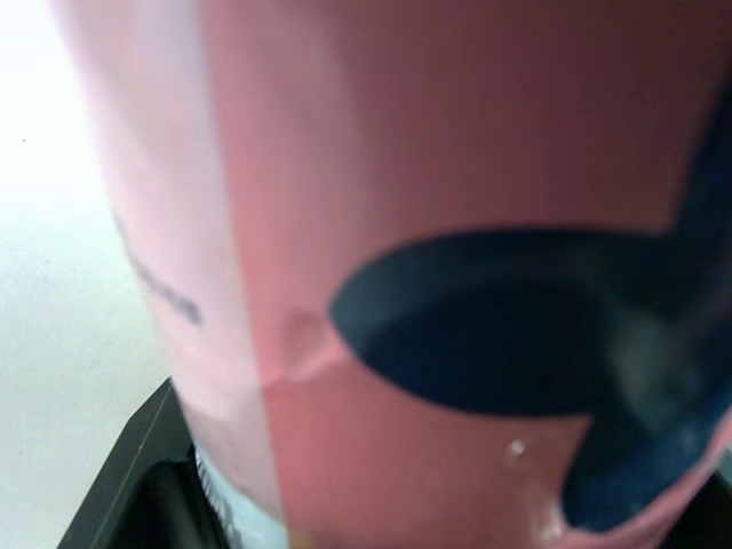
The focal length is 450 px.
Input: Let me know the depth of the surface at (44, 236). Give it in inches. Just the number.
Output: 5.1
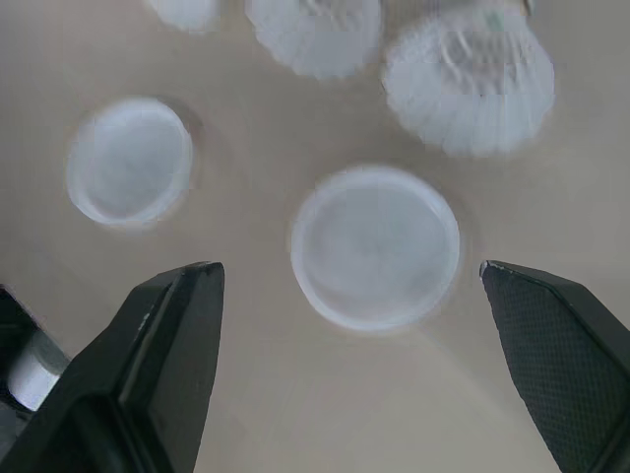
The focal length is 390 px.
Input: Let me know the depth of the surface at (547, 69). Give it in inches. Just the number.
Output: 6.9
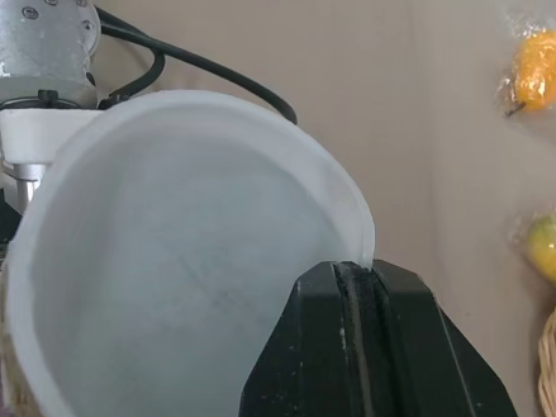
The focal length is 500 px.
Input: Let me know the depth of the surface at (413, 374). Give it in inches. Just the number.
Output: 2.4
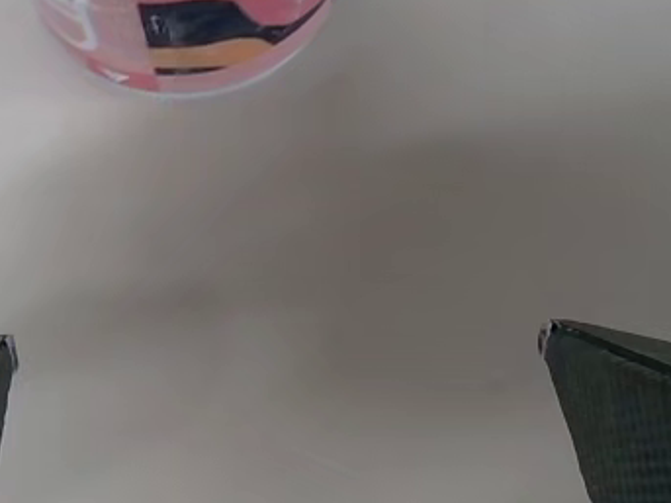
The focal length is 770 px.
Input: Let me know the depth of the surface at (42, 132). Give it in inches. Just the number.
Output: 6.0
